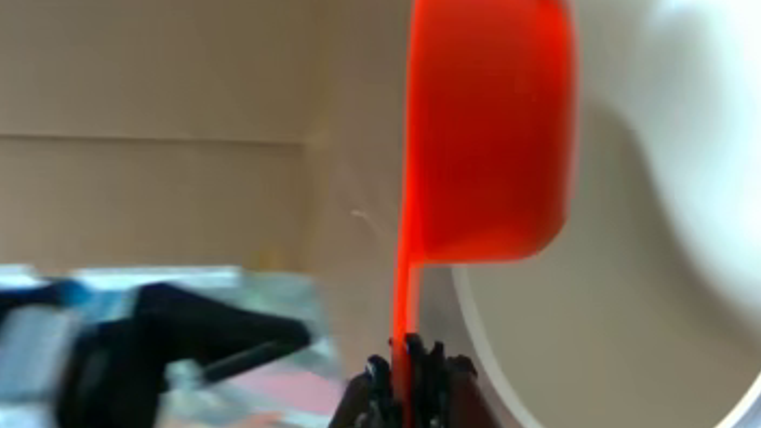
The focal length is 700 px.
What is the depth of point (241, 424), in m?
1.177
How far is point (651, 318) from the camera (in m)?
0.231
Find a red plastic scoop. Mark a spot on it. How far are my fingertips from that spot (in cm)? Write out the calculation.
Where the fingertips would meet: pixel (389, 427), depth ≈ 9.5 cm
Red plastic scoop: pixel (491, 55), depth ≈ 9.9 cm
Forward = object depth - fingertip depth = 9.9 - 9.5 = 0.4 cm
Right of the fingertips ≈ 1.4 cm
Down from the fingertips ≈ -5.1 cm
Distance = √(forward² + right² + down²) = √(0.4² + 1.4² + (-5.1)²) = 5.3 cm
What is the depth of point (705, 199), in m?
0.225
